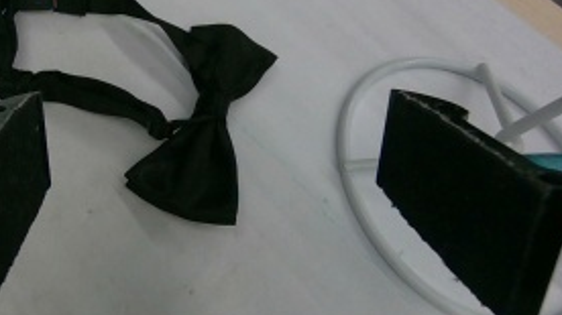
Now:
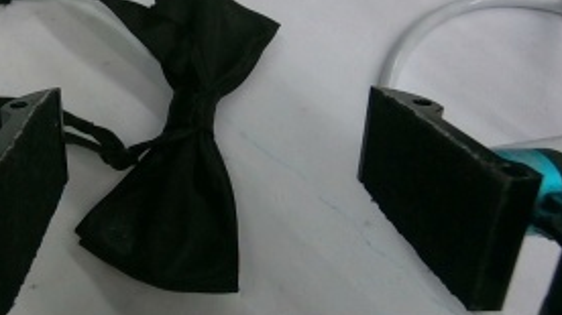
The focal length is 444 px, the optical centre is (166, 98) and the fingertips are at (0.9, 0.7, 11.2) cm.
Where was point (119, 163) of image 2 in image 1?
[159, 133]
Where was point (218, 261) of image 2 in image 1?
[226, 202]
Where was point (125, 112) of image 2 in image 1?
[162, 102]
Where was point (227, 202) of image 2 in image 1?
[232, 168]
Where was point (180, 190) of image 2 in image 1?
[201, 155]
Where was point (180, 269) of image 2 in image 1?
[196, 206]
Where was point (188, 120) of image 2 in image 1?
[211, 109]
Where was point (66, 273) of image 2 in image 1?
[113, 205]
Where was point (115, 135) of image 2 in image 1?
[160, 111]
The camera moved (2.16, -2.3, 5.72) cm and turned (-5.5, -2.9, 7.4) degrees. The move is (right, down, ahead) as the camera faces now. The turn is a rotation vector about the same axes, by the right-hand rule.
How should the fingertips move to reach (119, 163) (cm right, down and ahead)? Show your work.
In image 1: (159, 133)
Lens distortion: small
With the camera's turn undone = (159, 133) rotated by (5.5, 2.9, -7.4) degrees = (183, 90)
Shift in y = 90 − 163 = -73 px
Pixels from centre = 90 − 98 = -8 px
Depth = (focal length × move down − pixels from centre × move ahead) ÷ shift = (444 × (-2.3) − (-8) × 5.72) ÷ (-73) = (-1021.2 − (-45.76)) ÷ (-73) = -975.44 ÷ (-73) = 13.4 cm
Right of the camera = (x − centre x) × depth ÷ focal length = (119 − 166) × 13.4 ÷ 444 = -1.4 cm
Down from the camera = (y − centre y) × depth ÷ focal length = (163 − 98) × 13.4 ÷ 444 = 2.0 cm
From the fingertips = (right, down, depth) − fingertips = (-1.4, 2.0, 13.4) − (0.9, 0.7, 11.2) = (-2.3, 1.3, 2.2) cm
Would the fingertips close on that exact spot? no
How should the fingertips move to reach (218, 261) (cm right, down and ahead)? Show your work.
In image 1: (226, 202)
Lens distortion: small
With the camera's turn undone = (226, 202) rotated by (5.5, 2.9, -7.4) degrees = (258, 149)
Shift in y = 149 − 261 = -112 px
Pixels from centre = 149 − 98 = 51 px
Depth = (focal length × move down − pixels from centre × move ahead) ÷ shift = (444 × (-2.3) − 51 × 5.72) ÷ (-112) = (-1021.2 − 291.72) ÷ (-112) = -1312.92 ÷ (-112) = 11.7 cm
Right of the camera = (x − centre x) × depth ÷ focal length = (218 − 166) × 11.7 ÷ 444 = 1.4 cm
Down from the camera = (y − centre y) × depth ÷ focal length = (261 − 98) × 11.7 ÷ 444 = 4.3 cm
From the fingertips = (right, down, depth) − fingertips = (1.4, 4.3, 11.7) − (0.9, 0.7, 11.2) = (0.5, 3.6, 0.5) cm
Would the fingertips close on that exact spot? no
